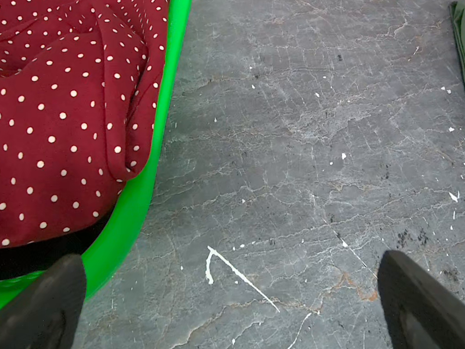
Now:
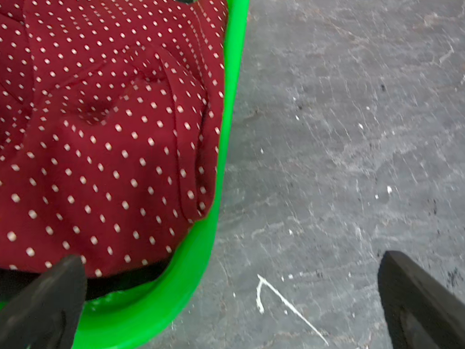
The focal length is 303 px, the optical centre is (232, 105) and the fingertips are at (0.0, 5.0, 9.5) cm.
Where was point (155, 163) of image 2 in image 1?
[78, 117]
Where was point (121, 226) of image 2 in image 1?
[35, 189]
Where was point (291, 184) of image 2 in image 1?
[245, 153]
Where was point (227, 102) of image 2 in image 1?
[170, 57]
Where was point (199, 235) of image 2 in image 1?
[131, 197]
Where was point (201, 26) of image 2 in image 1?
out of view
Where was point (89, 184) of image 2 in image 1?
out of view
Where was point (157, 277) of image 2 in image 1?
[88, 247]
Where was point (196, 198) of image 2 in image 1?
[124, 154]
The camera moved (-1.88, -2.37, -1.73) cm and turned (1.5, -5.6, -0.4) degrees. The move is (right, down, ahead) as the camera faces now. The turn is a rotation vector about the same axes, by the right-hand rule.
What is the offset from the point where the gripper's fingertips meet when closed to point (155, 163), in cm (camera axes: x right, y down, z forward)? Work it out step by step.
In image 1: (78, 117)
Lens distortion: small
Without the rotation = (78, 117) rotated by (-1.5, 5.6, 0.4) degrees = (113, 123)
Parallax in x = 113 − 155 = -42 px
Pixels from centre = 113 − 232 = -119 px
Depth = (focal length × move right − pixels from centre × move ahead) / parallax = (303 × (-1.88) − (-119) × (-1.73)) / (-42) = (-569.64 − 205.87) / (-42) = -775.51 / (-42) = 18.5 cm
Right of the camera ≈ -4.7 cm
Down from the camera ≈ 3.3 cm
Offset = (right, down, depth) − fingertips = (-4.7, 3.3, 18.5) − (0.0, 5.0, 9.5) = (-4.7, -1.7, 9.0) cm
Between the fingers? no
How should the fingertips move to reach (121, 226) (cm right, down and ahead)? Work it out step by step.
In image 1: (35, 189)
Lens distortion: small
Without the rotation = (35, 189) rotated by (-1.5, 5.6, 0.4) degrees = (73, 191)
Parallax in x = 73 − 121 = -48 px
Pixels from centre = 73 − 232 = -159 px
Depth = (focal length × move right − pixels from centre × move ahead) / parallax = (303 × (-1.88) − (-159) × (-1.73)) / (-48) = (-569.64 − 275.07) / (-48) = -844.71 / (-48) = 17.6 cm
Right of the camera ≈ -6.4 cm
Down from the camera ≈ 6.6 cm
Offset = (right, down, depth) − fingertips = (-6.4, 6.6, 17.6) − (0.0, 5.0, 9.5) = (-6.4, 1.6, 8.1) cm
Between the fingers? no
